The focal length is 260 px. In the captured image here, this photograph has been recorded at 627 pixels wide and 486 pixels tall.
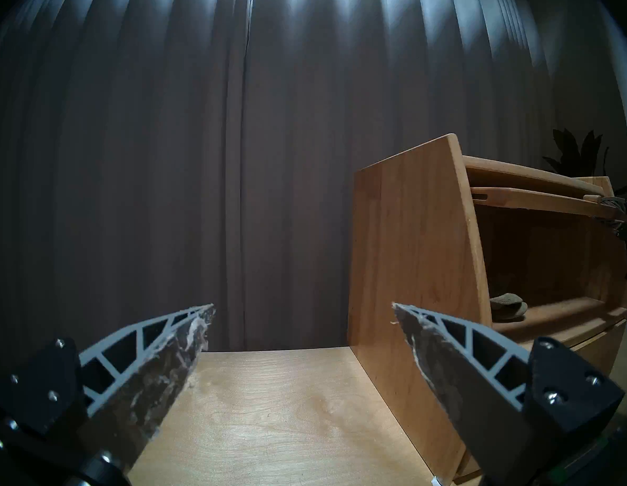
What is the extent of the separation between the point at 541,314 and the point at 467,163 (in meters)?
0.257

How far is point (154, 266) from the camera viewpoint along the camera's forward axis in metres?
0.945

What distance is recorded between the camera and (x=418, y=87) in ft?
3.716

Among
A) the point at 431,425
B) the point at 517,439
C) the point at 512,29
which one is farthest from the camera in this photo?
the point at 512,29

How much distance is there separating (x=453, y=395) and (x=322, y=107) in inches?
45.82

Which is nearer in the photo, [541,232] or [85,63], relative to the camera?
[541,232]

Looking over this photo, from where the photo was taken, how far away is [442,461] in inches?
9.66

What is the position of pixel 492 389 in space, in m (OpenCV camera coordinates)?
(0.045, 0.037, 0.056)

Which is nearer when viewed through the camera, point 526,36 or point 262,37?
point 262,37

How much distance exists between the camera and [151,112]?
89.3cm

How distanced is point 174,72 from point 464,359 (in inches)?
48.99

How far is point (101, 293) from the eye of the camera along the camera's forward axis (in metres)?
0.900

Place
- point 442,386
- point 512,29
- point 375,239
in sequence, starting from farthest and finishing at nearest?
1. point 512,29
2. point 375,239
3. point 442,386

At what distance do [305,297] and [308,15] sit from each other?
1.267m

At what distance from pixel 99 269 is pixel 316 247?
2.879ft

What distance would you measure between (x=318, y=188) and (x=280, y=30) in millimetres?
714

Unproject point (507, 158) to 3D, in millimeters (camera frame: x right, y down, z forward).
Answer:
(1035, -445, 1233)

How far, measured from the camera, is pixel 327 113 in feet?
3.483

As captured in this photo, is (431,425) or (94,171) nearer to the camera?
(431,425)

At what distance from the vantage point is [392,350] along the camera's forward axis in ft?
1.254

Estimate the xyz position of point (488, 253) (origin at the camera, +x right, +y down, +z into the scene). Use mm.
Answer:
(457, 28, 632)

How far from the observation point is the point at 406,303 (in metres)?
0.346

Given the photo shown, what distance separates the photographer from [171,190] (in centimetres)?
93.7
